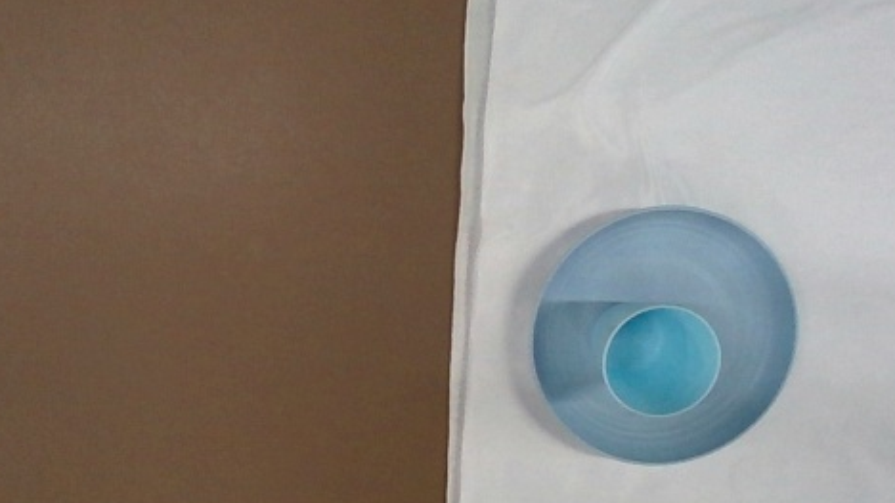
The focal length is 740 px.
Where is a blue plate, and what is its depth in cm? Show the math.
Position in the image: (672, 257)
Edges: (534, 334), (794, 334)
Size in the image = 794 − 534 = 260 px
True size ≈ 19.8 cm
Depth = focal length × true size ÷ size in the image = 740 × 19.8 ÷ 260 = 56.4 cm
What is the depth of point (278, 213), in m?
0.575
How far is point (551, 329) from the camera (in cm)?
57.1
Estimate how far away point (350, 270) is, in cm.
57.9
